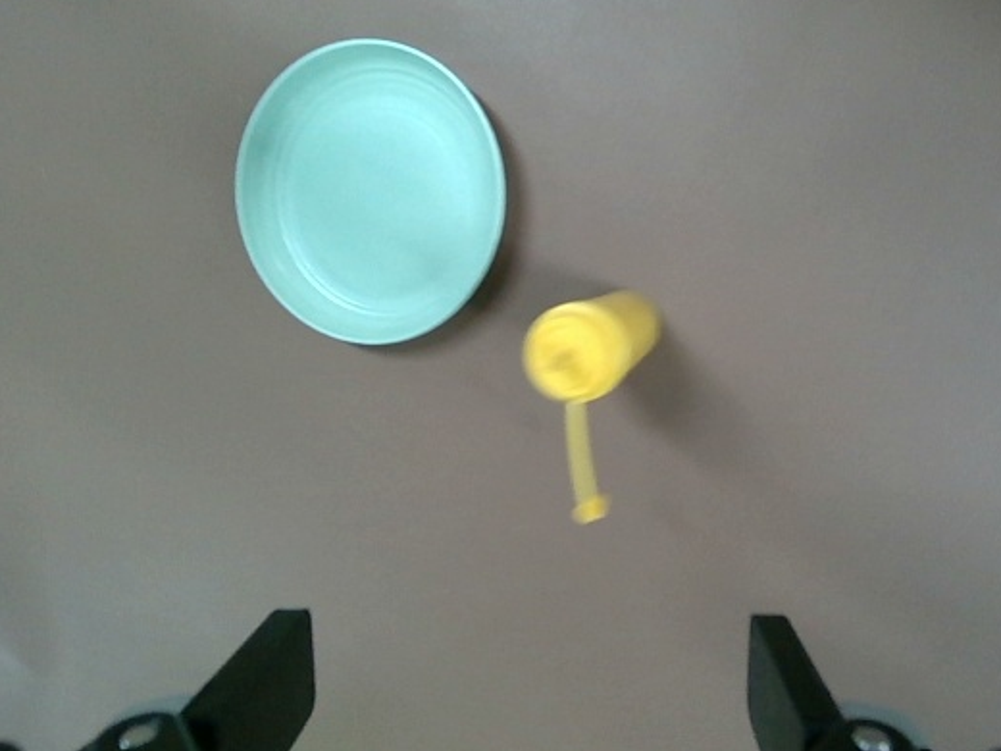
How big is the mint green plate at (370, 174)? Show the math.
True span ≈ 19.8 cm
Opposite edges: (370, 41), (370, 343)
Span in the image = 343 − 41 = 302 px
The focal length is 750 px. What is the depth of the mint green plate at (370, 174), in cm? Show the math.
Distance from the camera = focal length × true span ÷ span in the image = 750 × 19.8 ÷ 302 = 49.2 cm
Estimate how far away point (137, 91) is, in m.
0.557
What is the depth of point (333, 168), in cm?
51.7
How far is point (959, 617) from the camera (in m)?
0.456
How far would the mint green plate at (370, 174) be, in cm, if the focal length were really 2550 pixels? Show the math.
Distance from the camera = focal length × true span ÷ span in the image = 2550 × 19.8 ÷ 302 = 167.2 cm
